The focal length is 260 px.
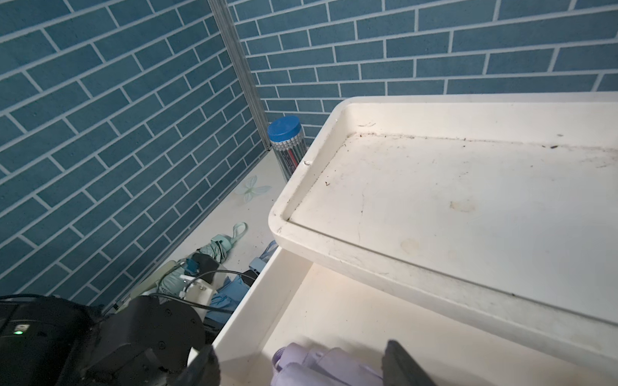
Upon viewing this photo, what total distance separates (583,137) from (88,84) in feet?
2.457

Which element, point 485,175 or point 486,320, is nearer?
point 486,320

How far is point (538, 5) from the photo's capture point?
1.414ft

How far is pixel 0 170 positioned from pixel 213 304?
0.434 meters

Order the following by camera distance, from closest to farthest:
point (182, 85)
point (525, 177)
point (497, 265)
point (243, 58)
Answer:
point (497, 265) → point (525, 177) → point (182, 85) → point (243, 58)

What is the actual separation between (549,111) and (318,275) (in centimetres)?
25.5

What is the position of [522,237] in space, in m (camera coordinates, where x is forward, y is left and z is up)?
(0.191, -0.151, -0.030)

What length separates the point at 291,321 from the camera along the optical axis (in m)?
0.262

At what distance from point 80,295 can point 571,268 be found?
31.81 inches

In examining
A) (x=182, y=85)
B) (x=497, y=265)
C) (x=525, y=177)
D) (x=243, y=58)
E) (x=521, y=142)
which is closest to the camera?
(x=497, y=265)

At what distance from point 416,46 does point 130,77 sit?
622 millimetres

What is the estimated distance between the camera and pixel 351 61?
644 millimetres

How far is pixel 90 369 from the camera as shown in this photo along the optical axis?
171 mm

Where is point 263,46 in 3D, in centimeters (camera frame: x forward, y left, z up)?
(73.1, 13.0, 38.2)

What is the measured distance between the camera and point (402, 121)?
31.1cm

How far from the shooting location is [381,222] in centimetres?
23.0

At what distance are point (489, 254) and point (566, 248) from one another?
4.5cm

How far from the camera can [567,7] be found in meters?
0.415

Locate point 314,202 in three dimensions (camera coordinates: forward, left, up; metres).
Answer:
(0.269, -0.005, -0.010)

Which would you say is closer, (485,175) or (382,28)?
(485,175)

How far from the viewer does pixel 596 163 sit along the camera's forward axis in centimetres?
22.4

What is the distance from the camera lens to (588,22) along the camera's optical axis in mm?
411

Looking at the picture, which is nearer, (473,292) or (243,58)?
(473,292)
